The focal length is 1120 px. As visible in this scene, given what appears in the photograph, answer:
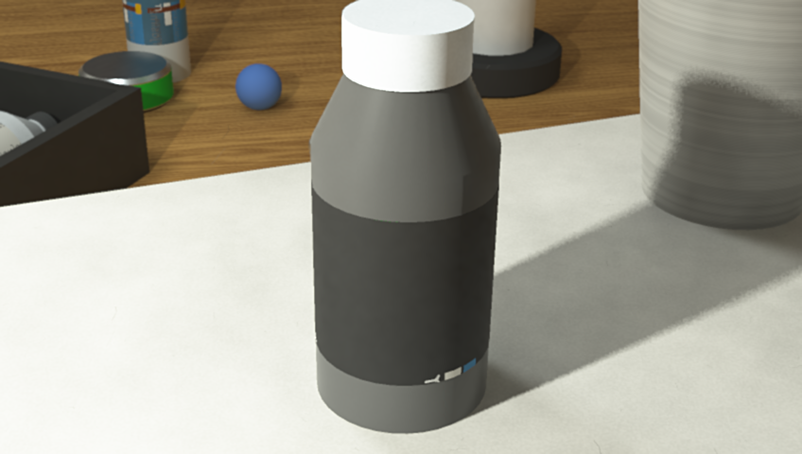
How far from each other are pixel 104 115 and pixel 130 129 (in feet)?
0.120

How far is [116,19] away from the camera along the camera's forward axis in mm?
1271

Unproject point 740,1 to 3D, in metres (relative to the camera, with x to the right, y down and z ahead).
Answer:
(0.102, -0.068, 0.334)

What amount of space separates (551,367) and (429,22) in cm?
10.9

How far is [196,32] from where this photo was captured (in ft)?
4.049

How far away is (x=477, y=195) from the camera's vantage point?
0.258 meters

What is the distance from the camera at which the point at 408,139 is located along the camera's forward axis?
0.248 m

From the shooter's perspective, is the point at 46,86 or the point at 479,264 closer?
the point at 479,264

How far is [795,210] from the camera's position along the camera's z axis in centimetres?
38.4

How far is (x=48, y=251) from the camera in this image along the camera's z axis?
14.19 inches

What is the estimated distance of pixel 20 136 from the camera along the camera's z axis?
33.29 inches

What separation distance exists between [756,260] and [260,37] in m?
0.929

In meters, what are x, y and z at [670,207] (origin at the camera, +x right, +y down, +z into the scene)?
(0.094, -0.007, 0.388)

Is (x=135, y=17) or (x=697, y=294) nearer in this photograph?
(x=697, y=294)

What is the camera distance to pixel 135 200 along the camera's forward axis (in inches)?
15.45

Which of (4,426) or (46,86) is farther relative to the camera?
(46,86)

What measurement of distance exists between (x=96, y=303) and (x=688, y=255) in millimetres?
188
